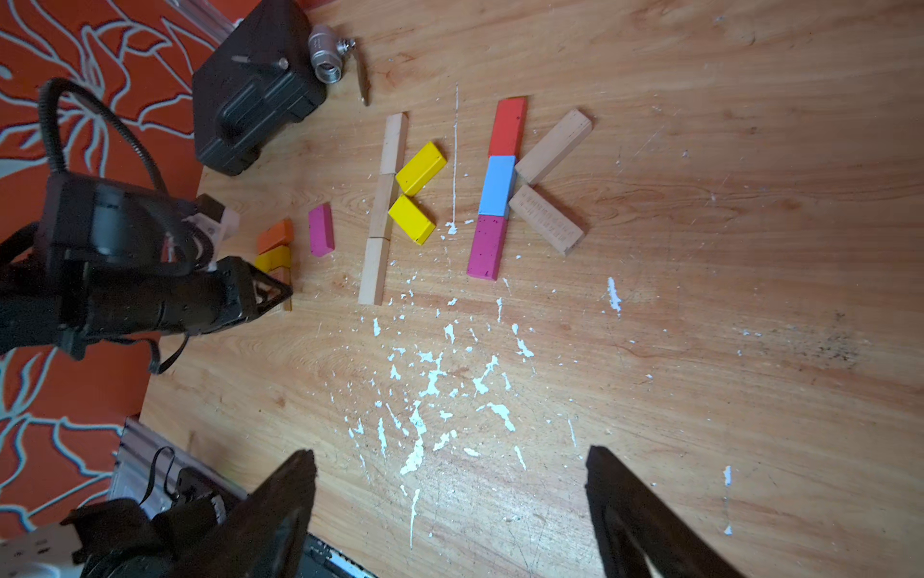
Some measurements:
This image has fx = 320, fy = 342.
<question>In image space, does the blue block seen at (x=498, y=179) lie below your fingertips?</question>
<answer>no</answer>
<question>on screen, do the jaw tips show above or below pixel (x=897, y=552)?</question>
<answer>above</answer>
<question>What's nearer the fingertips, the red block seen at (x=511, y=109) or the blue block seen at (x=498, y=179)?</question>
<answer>blue block</answer>
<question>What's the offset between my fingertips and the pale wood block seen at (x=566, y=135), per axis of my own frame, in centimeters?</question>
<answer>10.8 to the right, 6.6 up, 27.8 forward</answer>
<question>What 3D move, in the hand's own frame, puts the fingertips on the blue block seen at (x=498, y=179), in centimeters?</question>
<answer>4.6 to the right, 2.7 up, 28.3 forward</answer>
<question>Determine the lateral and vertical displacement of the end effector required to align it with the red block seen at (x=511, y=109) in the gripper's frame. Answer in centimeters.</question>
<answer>6.0 to the right, 8.7 up</answer>
